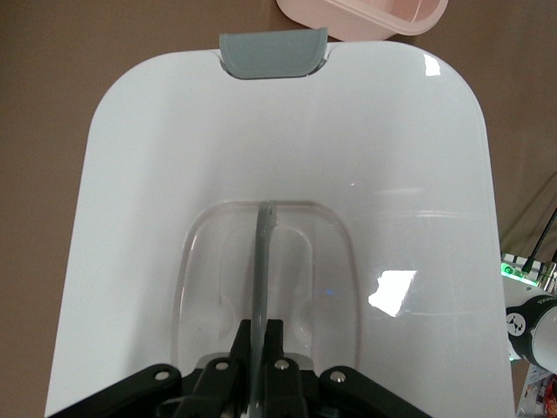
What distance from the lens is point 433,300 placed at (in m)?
0.168

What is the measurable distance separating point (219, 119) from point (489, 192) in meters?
0.150

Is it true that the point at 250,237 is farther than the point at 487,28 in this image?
No

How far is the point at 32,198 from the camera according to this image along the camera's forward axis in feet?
1.424

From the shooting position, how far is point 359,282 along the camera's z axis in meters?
0.182

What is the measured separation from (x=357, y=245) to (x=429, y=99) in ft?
0.289

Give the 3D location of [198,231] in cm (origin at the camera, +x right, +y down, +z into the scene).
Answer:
(-4.8, 1.1, 19.7)

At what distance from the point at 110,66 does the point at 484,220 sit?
0.464 m

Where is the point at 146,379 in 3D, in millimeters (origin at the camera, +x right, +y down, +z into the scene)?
(-43, 53, 107)

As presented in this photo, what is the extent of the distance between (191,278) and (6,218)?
0.384 metres

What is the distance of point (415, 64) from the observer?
0.183m

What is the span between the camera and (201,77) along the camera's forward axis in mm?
195

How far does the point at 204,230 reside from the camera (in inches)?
7.75

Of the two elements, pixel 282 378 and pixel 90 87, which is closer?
pixel 282 378

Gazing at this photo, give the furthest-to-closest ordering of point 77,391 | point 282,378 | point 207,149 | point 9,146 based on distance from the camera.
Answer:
1. point 9,146
2. point 207,149
3. point 77,391
4. point 282,378

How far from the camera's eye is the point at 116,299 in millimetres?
176

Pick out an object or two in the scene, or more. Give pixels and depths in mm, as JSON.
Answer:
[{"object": "lid", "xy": [287, 139], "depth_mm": 194}]

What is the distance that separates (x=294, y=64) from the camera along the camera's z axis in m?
0.187
